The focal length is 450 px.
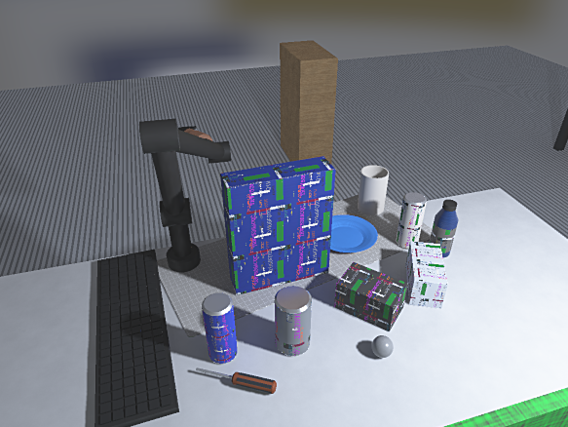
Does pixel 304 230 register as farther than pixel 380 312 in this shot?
Yes

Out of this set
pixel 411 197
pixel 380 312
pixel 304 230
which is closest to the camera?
pixel 380 312

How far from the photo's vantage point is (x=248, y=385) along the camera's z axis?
2.544 feet

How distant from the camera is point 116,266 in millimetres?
1025

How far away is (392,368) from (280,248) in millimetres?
313

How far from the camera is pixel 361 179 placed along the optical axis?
46.38 inches

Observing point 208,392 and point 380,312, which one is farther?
point 380,312

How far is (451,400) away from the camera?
0.767 meters

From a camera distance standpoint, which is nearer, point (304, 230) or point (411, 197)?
point (304, 230)

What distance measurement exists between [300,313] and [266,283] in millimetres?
212

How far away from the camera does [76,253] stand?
252.4 centimetres

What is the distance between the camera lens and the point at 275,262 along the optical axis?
95.3cm

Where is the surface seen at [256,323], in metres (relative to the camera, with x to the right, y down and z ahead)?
(-0.055, 0.220, 0.909)

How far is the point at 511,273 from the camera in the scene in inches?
40.34

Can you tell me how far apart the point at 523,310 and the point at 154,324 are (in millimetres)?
751

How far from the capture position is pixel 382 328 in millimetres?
892

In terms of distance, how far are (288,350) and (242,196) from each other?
0.969 ft

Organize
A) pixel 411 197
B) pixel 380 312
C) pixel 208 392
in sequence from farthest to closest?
pixel 411 197, pixel 380 312, pixel 208 392

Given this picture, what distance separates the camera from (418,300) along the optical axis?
3.070 feet

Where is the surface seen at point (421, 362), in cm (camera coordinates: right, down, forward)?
(25.2, 27.3, 83.0)

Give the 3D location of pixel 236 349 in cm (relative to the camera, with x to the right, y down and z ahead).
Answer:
(-8.8, 25.0, 83.4)

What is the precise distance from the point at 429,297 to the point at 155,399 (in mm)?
556

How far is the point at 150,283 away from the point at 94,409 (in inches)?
11.30
